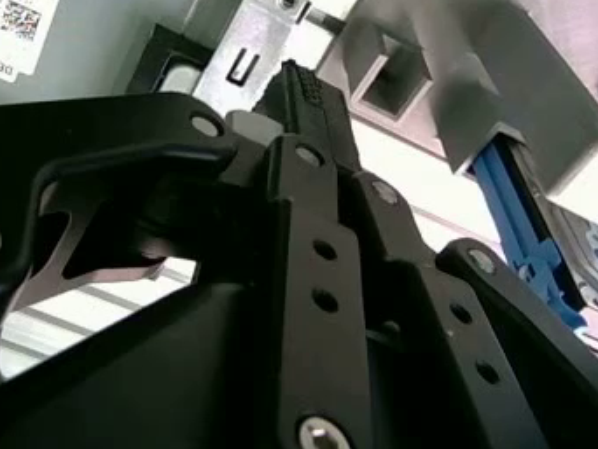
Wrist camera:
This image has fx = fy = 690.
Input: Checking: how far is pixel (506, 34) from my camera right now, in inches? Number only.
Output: 13
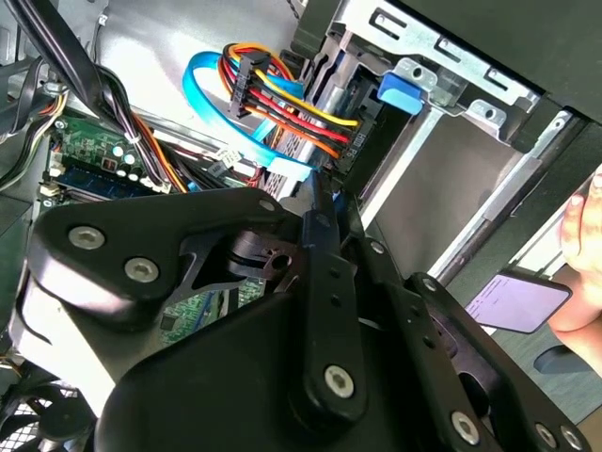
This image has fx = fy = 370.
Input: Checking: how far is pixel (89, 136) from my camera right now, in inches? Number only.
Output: 11
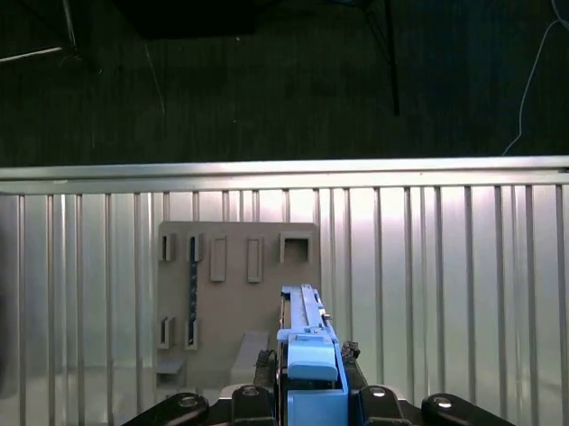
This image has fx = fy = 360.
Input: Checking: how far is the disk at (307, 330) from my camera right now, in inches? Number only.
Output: 6
